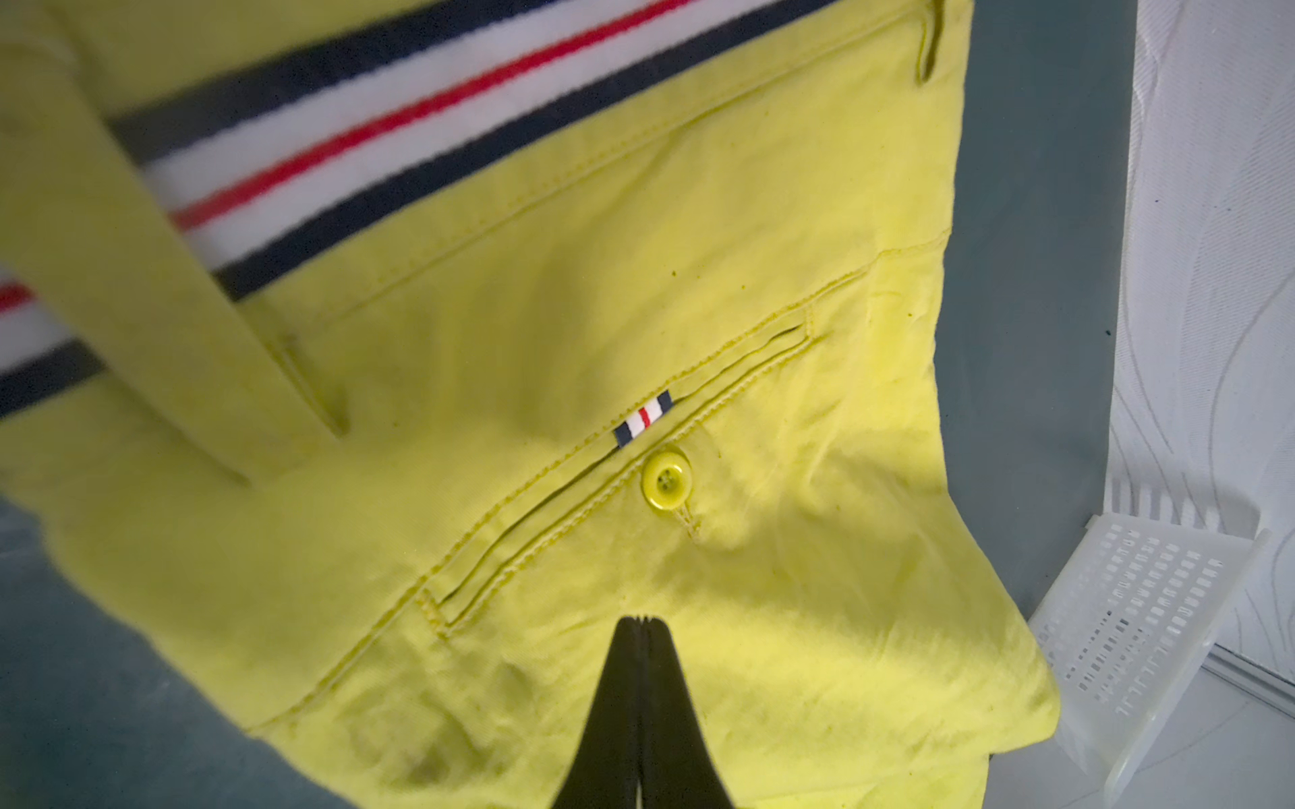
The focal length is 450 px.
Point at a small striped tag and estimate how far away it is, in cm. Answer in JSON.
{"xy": [631, 428], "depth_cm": 11.4}
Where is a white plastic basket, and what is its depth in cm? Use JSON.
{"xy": [1130, 613], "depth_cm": 41.5}
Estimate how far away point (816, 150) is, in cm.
11.3
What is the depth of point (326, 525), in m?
0.080
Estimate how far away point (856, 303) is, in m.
0.142
